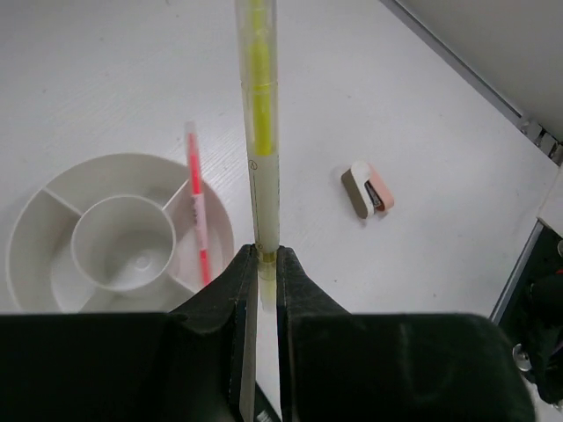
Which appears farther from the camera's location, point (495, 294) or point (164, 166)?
point (495, 294)

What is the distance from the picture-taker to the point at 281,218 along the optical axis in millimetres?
375

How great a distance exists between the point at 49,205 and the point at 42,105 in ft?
0.536

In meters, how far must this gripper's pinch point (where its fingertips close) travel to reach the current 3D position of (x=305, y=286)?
0.054

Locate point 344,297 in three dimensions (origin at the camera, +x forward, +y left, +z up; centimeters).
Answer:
(36.9, -6.5, -8.8)

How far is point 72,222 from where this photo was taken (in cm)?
29.1

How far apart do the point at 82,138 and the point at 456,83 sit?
1.657 feet

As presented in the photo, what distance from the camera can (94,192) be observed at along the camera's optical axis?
262 millimetres

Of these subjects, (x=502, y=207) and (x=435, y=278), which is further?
(x=502, y=207)

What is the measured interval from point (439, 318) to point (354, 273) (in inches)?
13.98

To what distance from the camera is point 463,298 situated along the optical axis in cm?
41.0

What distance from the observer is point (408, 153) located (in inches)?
17.63

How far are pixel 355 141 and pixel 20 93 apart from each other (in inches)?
14.31

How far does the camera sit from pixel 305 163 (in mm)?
402

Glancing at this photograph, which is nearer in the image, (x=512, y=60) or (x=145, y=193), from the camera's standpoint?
(x=145, y=193)

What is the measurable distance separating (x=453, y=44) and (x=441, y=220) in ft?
1.068

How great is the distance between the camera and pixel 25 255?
0.753 ft

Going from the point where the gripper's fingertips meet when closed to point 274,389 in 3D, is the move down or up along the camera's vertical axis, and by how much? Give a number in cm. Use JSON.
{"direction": "down", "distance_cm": 14.9}

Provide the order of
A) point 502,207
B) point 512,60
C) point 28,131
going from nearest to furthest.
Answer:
point 28,131 → point 502,207 → point 512,60

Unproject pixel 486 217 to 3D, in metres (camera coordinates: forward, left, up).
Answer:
(0.454, -0.270, -0.002)

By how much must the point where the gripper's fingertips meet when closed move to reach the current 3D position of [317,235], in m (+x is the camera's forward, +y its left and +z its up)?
(0.232, -0.042, -0.005)

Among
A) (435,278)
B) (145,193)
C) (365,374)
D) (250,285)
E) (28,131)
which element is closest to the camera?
(365,374)

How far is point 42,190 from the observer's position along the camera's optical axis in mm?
232

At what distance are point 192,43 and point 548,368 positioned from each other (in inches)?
22.68

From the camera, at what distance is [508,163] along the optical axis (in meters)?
0.494

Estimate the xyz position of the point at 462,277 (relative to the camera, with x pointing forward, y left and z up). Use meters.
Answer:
(0.418, -0.218, -0.075)

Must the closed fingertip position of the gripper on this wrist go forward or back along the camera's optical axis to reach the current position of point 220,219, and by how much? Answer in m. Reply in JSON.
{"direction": "forward", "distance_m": 0.117}
